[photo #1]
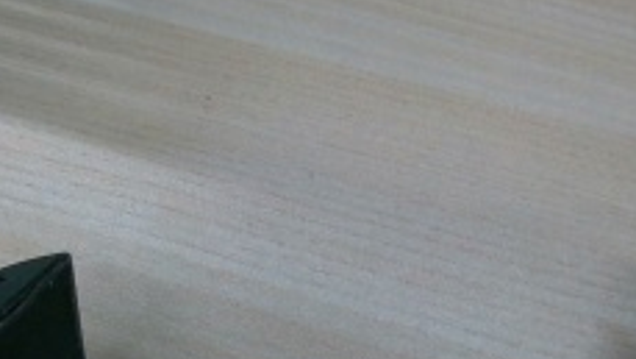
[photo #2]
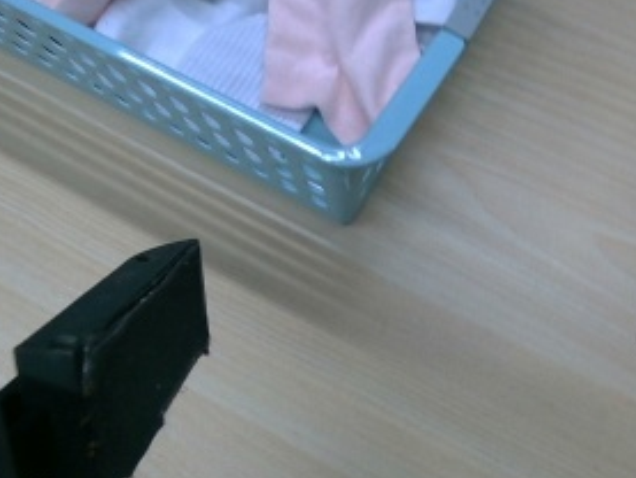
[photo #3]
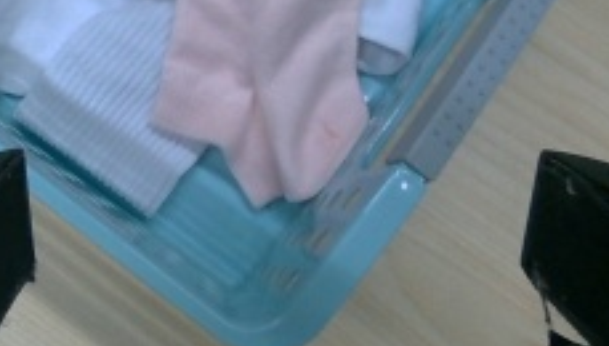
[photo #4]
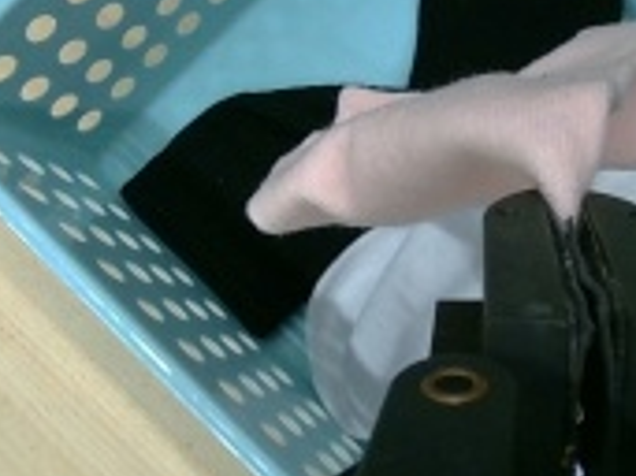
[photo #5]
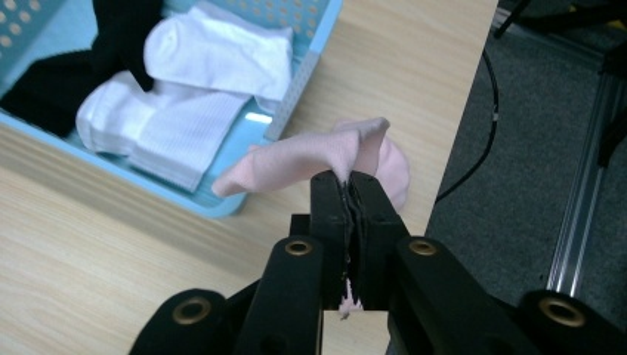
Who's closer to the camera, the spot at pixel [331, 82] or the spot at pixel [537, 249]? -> spot at pixel [331, 82]
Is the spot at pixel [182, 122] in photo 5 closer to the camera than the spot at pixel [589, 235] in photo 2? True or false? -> false
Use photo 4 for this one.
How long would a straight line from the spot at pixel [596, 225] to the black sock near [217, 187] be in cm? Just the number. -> 20.0
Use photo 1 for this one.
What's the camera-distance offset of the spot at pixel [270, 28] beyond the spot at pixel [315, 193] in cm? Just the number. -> 2.2
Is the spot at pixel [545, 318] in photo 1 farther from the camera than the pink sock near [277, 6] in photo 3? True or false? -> false
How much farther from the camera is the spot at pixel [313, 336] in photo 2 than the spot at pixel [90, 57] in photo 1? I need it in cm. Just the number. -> 9.1
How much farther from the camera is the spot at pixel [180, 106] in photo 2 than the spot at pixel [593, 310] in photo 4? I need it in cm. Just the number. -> 11.5
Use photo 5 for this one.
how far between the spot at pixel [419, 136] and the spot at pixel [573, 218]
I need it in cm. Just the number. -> 94.7
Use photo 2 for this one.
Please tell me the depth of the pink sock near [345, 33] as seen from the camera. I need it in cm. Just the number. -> 23.9
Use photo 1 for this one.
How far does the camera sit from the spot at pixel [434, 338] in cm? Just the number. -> 9.7
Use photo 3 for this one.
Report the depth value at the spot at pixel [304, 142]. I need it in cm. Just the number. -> 22.6
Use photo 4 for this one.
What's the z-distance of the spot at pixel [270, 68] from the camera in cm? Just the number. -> 29.6
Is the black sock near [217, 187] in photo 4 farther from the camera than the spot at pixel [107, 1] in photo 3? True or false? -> true
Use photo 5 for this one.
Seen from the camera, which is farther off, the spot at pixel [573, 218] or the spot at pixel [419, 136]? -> spot at pixel [573, 218]
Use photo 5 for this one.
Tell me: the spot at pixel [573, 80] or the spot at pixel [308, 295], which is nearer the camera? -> spot at pixel [308, 295]
